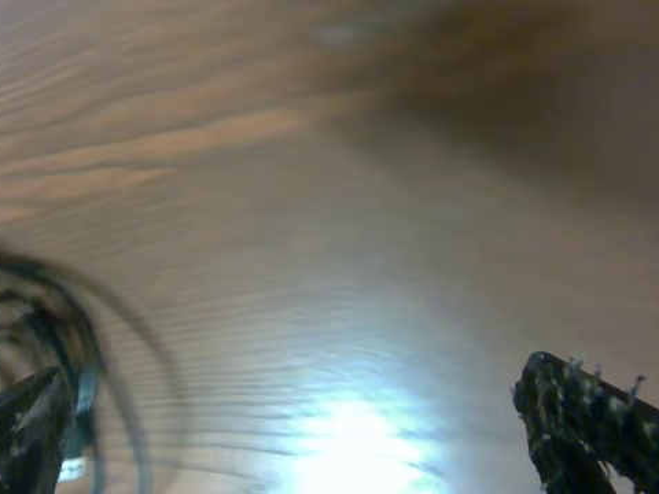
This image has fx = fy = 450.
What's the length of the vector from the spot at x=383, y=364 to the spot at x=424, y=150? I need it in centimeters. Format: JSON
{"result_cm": 10.6}
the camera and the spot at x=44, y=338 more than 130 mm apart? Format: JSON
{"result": true}
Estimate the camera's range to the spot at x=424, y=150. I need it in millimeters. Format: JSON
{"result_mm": 217}
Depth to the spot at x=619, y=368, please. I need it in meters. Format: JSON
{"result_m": 0.203}
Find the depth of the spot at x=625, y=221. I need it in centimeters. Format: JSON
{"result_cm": 20.1}
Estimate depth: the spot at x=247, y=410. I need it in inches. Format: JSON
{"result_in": 9.6}
